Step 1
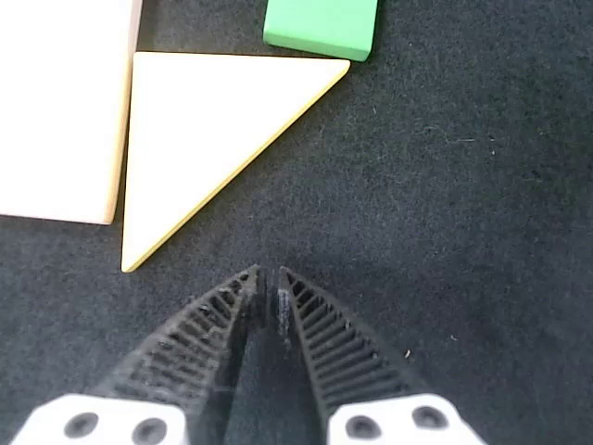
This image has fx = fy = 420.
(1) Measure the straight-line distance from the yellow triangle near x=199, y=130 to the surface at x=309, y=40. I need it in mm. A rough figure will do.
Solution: 46 millimeters
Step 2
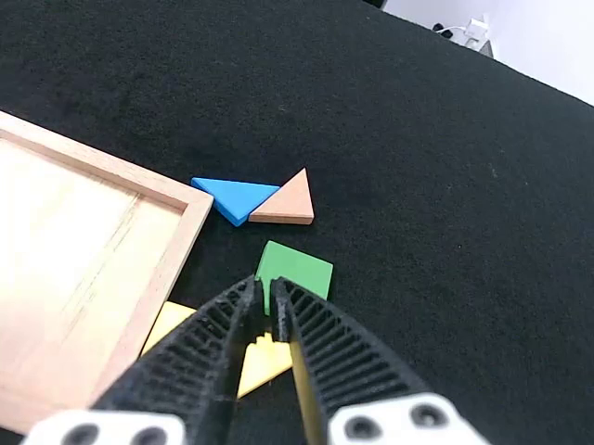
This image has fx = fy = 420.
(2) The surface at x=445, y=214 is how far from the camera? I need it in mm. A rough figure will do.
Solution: 254 millimeters
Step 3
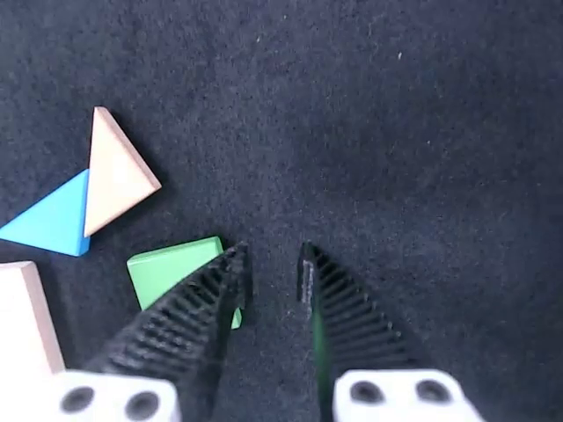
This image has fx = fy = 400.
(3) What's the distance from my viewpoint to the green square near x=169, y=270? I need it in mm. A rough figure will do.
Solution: 150 millimeters
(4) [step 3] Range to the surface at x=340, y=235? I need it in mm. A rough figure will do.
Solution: 152 millimeters
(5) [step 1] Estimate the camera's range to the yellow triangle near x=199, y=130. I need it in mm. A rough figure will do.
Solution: 126 millimeters
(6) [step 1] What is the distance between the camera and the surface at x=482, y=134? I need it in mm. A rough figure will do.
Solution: 134 millimeters
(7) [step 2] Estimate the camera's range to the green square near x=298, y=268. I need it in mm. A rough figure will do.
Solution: 196 millimeters
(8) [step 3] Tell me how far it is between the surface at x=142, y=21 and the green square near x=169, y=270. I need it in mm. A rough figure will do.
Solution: 89 millimeters
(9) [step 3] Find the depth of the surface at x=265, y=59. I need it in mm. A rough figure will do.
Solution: 139 millimeters
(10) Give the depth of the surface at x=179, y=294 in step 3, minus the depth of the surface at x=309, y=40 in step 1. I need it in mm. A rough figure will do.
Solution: -29 millimeters
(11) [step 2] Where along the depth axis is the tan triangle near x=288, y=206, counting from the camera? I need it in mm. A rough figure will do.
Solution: 215 millimeters
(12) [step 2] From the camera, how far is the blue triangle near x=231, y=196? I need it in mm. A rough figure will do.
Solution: 209 millimeters
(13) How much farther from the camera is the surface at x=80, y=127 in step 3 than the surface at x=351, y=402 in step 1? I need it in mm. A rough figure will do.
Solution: 66 millimeters
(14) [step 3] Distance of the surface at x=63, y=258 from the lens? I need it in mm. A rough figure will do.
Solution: 161 millimeters
